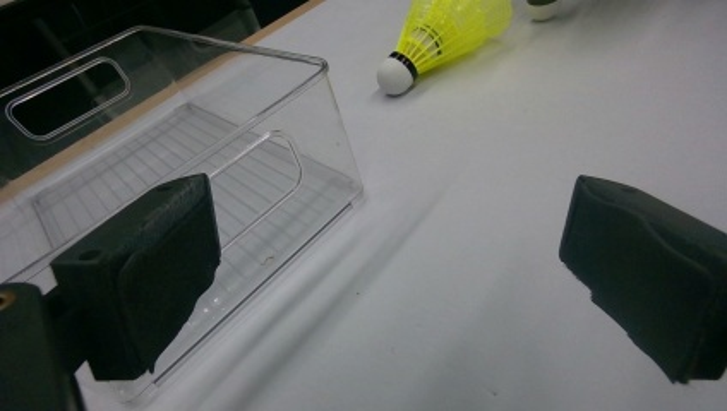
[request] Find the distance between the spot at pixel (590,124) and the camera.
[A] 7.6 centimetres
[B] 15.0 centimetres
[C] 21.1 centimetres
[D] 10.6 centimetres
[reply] [C]
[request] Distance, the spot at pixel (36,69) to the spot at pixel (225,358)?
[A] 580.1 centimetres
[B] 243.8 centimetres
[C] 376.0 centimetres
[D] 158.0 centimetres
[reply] [D]
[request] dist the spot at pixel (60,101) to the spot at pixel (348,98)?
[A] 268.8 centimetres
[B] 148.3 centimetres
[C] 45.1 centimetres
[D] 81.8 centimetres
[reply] [B]
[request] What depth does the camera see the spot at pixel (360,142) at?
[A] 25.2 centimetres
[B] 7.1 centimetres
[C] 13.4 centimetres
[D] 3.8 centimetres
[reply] [A]
